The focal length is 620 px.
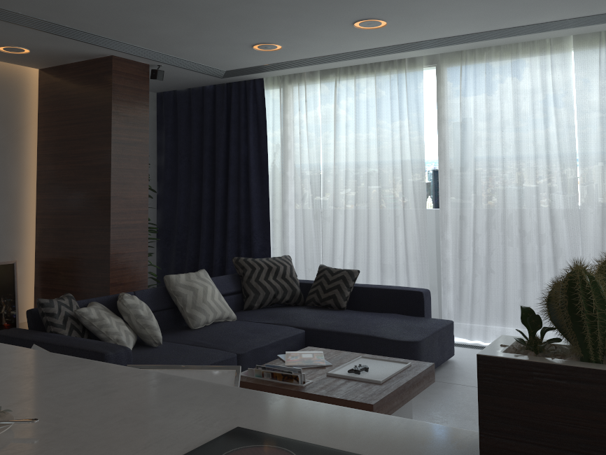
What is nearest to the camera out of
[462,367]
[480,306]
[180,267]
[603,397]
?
[603,397]

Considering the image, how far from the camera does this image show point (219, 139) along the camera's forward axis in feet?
22.3

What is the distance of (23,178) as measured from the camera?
19.6ft

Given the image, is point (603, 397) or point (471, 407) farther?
point (471, 407)

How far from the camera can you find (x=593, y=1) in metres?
4.02

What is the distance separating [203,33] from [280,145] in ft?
6.36

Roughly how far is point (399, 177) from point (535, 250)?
1.38 meters

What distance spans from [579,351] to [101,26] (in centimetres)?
429

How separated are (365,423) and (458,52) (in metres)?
4.70

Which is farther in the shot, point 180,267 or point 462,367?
point 180,267

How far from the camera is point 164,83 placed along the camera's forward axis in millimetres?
6708

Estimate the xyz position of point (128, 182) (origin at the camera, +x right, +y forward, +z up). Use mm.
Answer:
(-1586, 5585, 410)

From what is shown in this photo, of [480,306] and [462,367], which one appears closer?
[462,367]

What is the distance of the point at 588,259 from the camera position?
499 centimetres

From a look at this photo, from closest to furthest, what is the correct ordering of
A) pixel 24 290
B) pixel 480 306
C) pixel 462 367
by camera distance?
pixel 462 367, pixel 480 306, pixel 24 290

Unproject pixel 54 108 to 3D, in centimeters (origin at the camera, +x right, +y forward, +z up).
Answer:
(-238, 579, 114)

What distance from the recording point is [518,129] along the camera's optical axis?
16.9 feet

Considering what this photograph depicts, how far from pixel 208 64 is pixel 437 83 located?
7.16 ft

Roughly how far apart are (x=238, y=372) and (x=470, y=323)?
152 inches

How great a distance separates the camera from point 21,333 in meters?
3.53

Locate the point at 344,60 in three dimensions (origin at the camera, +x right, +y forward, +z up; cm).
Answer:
(39, 566, 156)

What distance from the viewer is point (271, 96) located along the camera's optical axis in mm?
6575

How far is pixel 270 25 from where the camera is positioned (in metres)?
4.50
